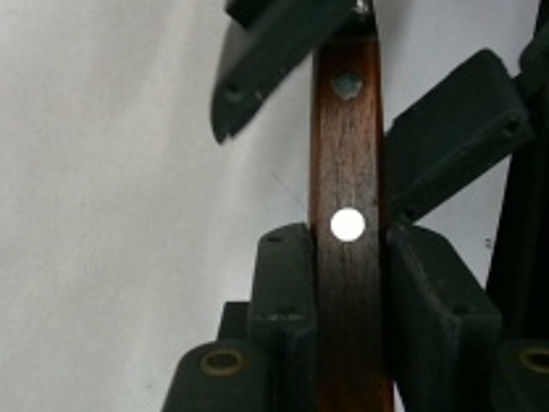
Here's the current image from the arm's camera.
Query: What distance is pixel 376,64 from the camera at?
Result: 9.3 cm.
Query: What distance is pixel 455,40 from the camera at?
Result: 18.0 cm.
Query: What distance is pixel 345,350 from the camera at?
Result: 8.5 cm.
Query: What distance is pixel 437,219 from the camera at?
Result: 16.9 cm.
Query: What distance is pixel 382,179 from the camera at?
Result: 9.0 cm.
